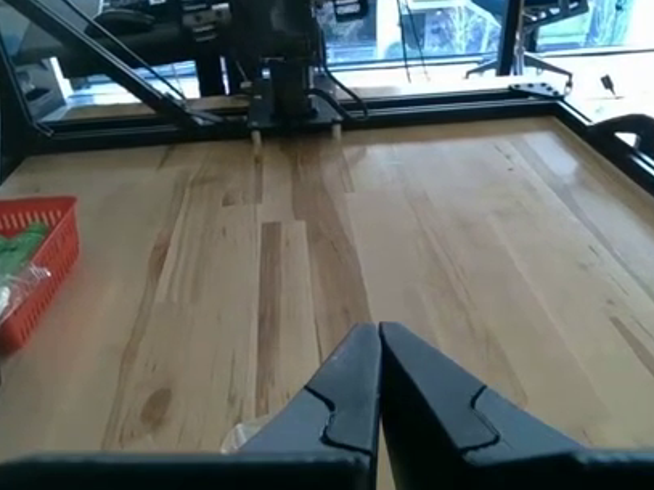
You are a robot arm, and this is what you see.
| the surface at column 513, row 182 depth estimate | 58 cm |
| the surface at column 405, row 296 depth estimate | 43 cm |
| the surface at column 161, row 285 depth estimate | 45 cm |
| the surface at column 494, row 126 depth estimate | 71 cm |
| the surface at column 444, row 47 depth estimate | 356 cm |
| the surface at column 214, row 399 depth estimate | 35 cm |
